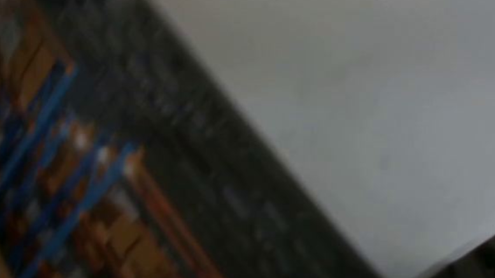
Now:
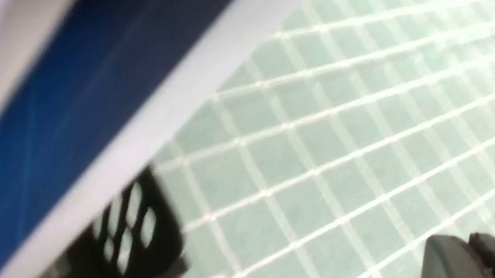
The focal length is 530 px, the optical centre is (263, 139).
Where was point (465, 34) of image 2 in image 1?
out of view
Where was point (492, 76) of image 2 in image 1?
out of view
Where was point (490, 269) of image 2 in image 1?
on the gripper
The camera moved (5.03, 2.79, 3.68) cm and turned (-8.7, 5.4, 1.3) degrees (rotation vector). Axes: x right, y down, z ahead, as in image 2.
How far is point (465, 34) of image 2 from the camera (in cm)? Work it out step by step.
In image 1: out of view, so can't triangulate
Estimated depth ~ 60.5 cm
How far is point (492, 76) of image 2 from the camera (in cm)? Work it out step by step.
In image 1: out of view, so can't triangulate
Estimated depth ~ 58.5 cm
